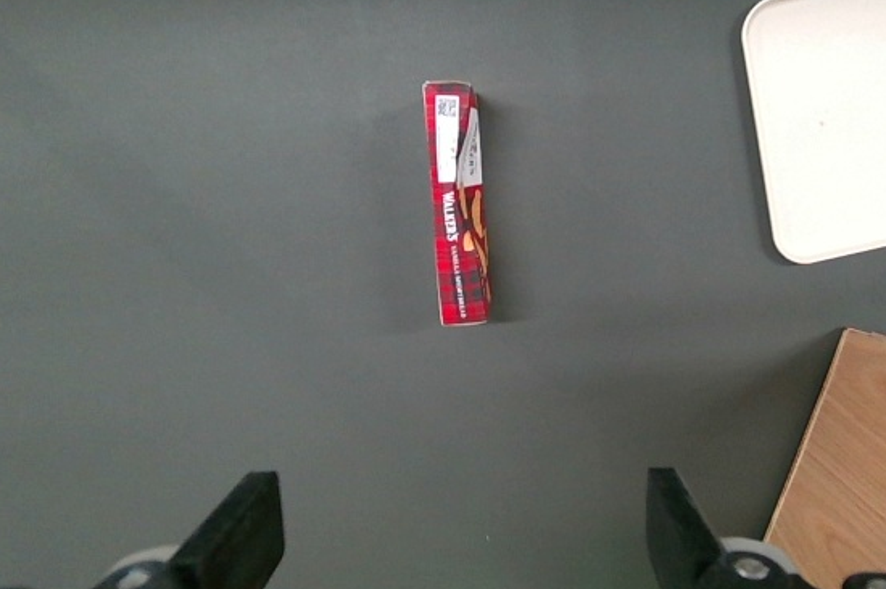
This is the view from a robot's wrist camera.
quick check: the box at (x=448, y=100) left or right of the tool tip
1. right 2. left
Answer:
2.
Estimate how much forward motion is left before the fingertips draw level with the box at (x=448, y=100).
1. 26.6 centimeters 2. 18.1 centimeters 3. 39.0 centimeters
Answer:
3.
What's the image-vertical offset of the box at (x=448, y=100) from the gripper's line in the wrist camera?
1. 13.6 centimeters down 2. 13.6 centimeters up
Answer:
2.
